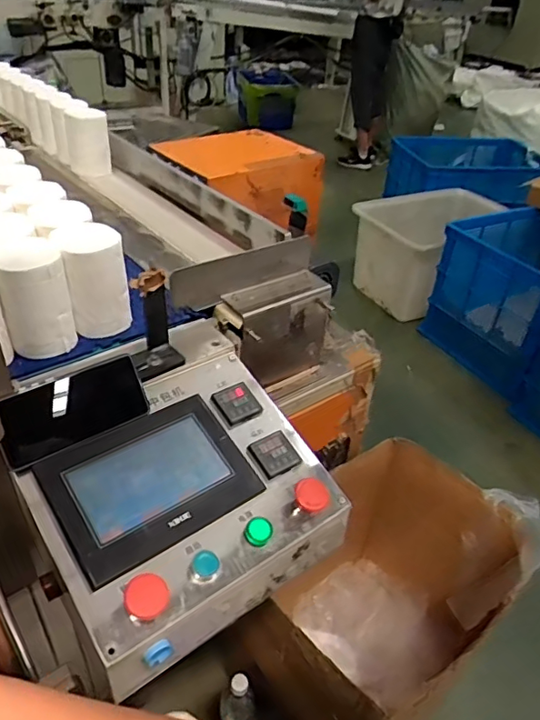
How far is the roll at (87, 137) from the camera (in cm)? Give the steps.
Endpoints: (84, 107), (91, 177)
Physical size ≈ 15.8 cm
Size in the image = sqrt((91 - 84)^2 + (177 - 107)^2) = 70 px
Focal length ≈ 540 px
Distance from the camera = focal length * physical size / size in the image = 540 * 15.8 / 70 = 121.9 cm
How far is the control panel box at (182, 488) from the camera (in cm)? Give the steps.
Endpoints: (62, 583), (286, 417)
Physical size ≈ 32.9 cm
Size in the image = sqrt((286 - 62)^2 + (583 - 417)^2) = 279 px
Distance from the camera = focal length * physical size / size in the image = 540 * 32.9 / 279 = 63.7 cm
